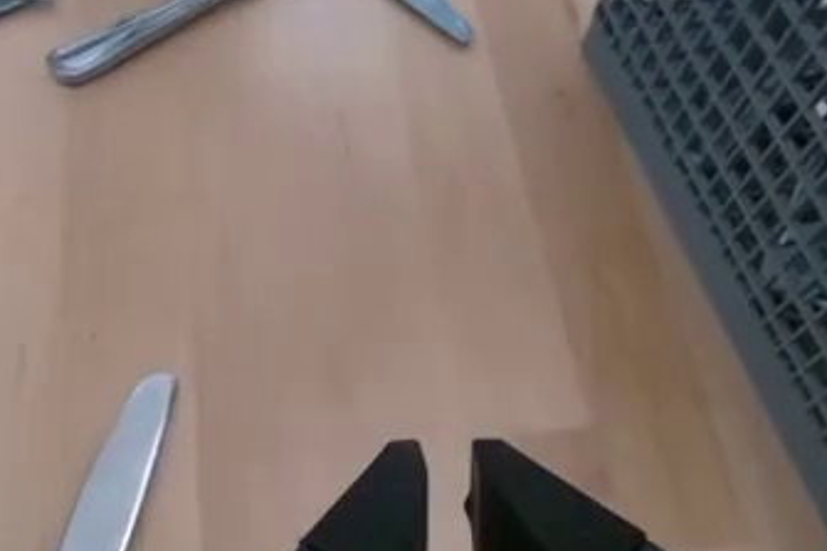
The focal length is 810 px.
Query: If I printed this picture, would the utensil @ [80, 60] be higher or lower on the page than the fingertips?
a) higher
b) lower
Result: a
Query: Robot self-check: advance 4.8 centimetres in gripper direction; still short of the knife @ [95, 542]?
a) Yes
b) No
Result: a
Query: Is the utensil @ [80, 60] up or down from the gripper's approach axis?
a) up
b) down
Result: a
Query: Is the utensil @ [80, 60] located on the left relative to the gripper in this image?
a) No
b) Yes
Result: b
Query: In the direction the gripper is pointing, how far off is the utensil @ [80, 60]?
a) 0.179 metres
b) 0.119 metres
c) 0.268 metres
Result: c
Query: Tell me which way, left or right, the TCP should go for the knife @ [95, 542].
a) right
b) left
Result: b
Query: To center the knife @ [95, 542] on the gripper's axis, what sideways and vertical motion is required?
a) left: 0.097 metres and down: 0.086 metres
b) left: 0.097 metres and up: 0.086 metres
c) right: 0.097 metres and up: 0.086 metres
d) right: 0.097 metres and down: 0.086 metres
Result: a
